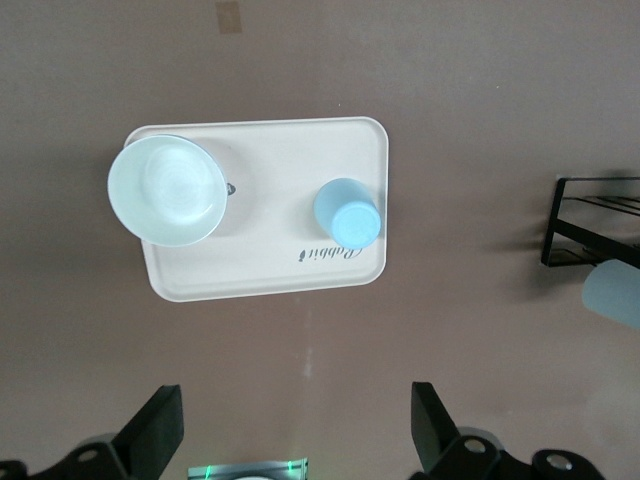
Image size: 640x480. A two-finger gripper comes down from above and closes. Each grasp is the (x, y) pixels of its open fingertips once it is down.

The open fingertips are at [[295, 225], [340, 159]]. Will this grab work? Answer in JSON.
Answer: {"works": false, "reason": "misses"}

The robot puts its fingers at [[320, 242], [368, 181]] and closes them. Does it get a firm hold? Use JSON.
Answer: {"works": true}

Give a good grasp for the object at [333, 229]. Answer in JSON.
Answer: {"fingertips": [[319, 235], [378, 192]]}

